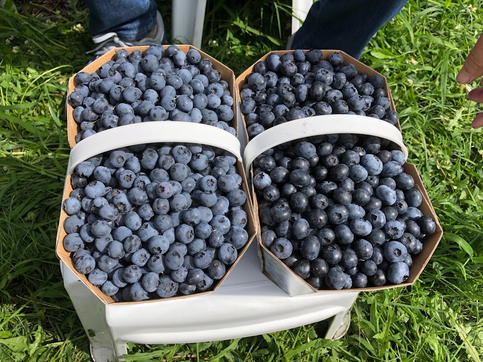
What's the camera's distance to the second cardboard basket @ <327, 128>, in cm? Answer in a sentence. In camera coordinates, the second cardboard basket @ <327, 128> has a depth of 46.1 cm.
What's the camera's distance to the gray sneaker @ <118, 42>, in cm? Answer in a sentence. In camera coordinates, the gray sneaker @ <118, 42> has a depth of 67.7 cm.
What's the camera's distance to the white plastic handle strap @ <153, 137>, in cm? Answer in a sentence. In camera coordinates, the white plastic handle strap @ <153, 137> has a depth of 43.9 cm.
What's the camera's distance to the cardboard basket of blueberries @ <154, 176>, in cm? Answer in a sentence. In camera coordinates, the cardboard basket of blueberries @ <154, 176> has a depth of 44.6 cm.
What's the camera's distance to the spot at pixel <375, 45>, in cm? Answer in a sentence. In camera coordinates, the spot at pixel <375, 45> has a depth of 77.0 cm.
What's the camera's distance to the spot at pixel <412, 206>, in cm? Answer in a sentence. In camera coordinates, the spot at pixel <412, 206> has a depth of 48.8 cm.
